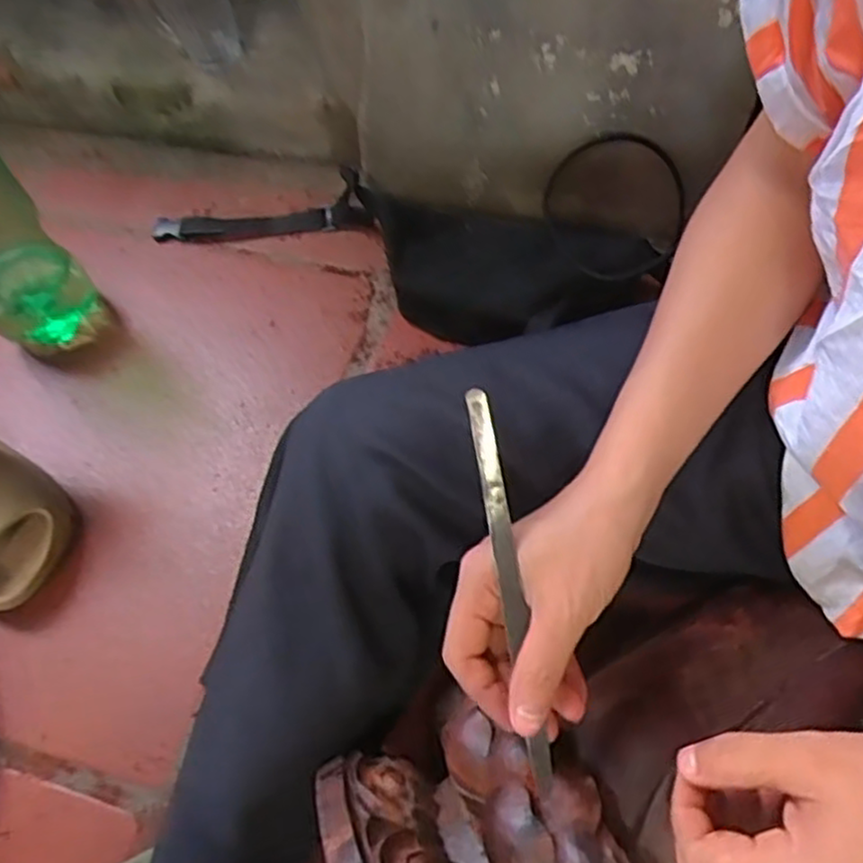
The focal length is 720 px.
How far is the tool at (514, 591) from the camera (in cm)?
34.0
